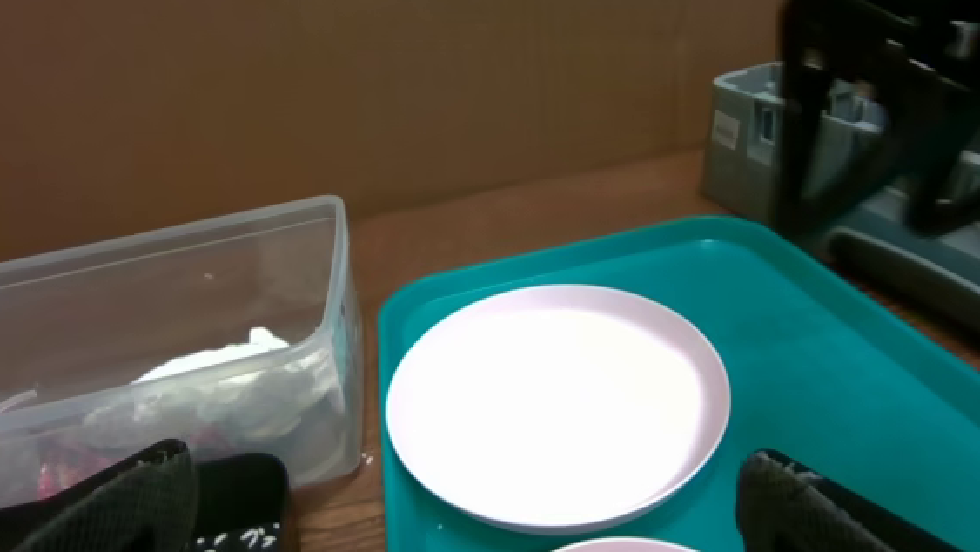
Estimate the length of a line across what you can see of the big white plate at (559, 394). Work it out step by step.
Real size ≈ 18.0 cm
Edges: (387, 409), (728, 409)
Size in the image = 728 − 387 = 341 px
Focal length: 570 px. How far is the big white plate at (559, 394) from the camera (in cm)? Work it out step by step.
Distance from the camera = focal length × real size ÷ size in the image = 570 × 18.0 ÷ 341 = 30.1 cm
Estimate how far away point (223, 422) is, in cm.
26.5
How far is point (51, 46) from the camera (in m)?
0.508
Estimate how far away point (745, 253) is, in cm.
43.0
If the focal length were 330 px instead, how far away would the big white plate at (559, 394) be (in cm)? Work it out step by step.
Distance from the camera = focal length × real size ÷ size in the image = 330 × 18.0 ÷ 341 = 17.4 cm
